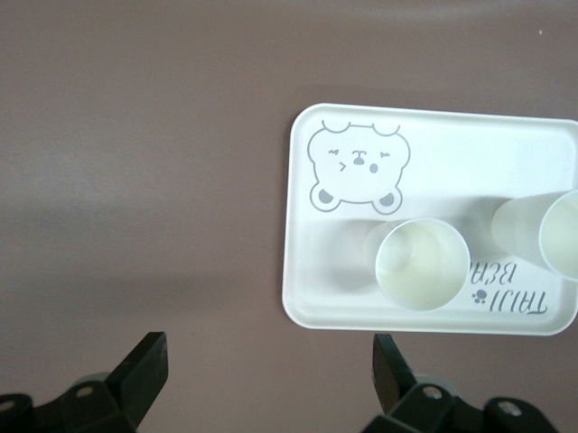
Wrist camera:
- Distance of the spot at pixel <47, 109> from the lens?
- 33.5 centimeters
- Depth reading at the spot at pixel <540, 308>?
- 37.1 centimeters
- Depth estimate for the spot at pixel <55, 359>, please.
- 35.3 centimeters
